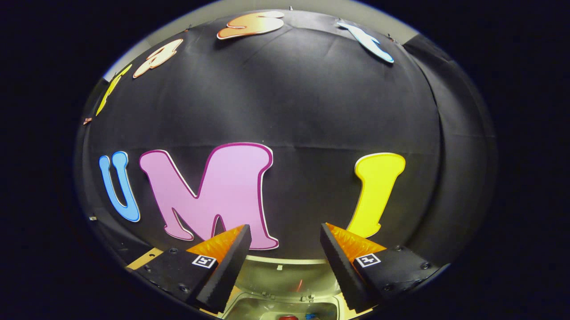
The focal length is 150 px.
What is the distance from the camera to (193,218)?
0.265 meters

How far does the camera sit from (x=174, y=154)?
0.766ft

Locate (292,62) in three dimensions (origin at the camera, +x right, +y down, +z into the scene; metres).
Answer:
(0.014, -0.238, 0.223)

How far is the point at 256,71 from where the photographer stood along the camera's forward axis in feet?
0.732

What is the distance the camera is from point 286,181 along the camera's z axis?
0.266 meters

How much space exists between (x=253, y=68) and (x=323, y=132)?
0.205 metres

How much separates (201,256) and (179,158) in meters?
0.253

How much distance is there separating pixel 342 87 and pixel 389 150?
0.194 m

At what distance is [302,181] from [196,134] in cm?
23.2

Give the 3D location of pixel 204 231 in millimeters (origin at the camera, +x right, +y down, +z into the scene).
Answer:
(-201, 189, 275)

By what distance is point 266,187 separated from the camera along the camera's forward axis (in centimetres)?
26.5

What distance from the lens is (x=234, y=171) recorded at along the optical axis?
25.2cm

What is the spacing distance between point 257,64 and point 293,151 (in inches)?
8.70

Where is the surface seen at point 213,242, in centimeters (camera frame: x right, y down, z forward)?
(-6.0, 7.4, 9.2)

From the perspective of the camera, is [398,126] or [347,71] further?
[398,126]

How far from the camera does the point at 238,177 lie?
25.5 centimetres

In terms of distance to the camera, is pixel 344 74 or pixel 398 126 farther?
pixel 398 126

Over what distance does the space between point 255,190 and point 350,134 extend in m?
0.222

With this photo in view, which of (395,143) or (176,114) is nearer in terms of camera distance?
(176,114)

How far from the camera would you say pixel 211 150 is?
0.242m

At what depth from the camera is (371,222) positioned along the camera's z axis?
31.3cm
